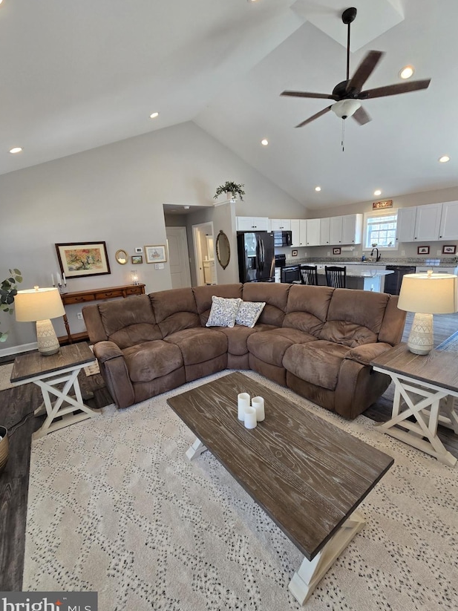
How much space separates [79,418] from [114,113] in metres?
3.42

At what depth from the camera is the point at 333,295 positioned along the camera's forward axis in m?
2.98

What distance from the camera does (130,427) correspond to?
231 cm

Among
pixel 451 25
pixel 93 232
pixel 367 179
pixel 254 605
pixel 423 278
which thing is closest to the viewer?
pixel 254 605

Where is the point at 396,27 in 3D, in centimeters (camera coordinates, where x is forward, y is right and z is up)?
(285, 179, 298)

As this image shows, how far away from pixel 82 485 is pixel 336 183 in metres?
6.94

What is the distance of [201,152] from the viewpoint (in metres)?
5.72

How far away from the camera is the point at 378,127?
427 cm

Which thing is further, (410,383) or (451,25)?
(451,25)

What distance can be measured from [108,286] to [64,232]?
111 centimetres

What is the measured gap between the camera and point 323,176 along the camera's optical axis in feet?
19.9

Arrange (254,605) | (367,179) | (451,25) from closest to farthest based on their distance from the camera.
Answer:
1. (254,605)
2. (451,25)
3. (367,179)

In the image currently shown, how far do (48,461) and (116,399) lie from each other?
67cm

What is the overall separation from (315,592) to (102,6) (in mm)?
3173

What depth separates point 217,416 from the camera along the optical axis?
5.55ft

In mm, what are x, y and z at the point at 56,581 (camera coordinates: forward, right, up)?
(1243, -816, -1306)

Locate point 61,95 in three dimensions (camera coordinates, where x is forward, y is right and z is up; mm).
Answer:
(2162, -1347, 1686)

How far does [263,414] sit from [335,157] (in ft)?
18.0

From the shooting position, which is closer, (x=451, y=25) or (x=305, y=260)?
(x=451, y=25)

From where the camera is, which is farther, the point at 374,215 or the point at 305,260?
the point at 305,260

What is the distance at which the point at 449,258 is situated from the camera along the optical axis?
552cm

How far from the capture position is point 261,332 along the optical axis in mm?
3116

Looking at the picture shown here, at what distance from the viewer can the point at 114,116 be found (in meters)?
3.29
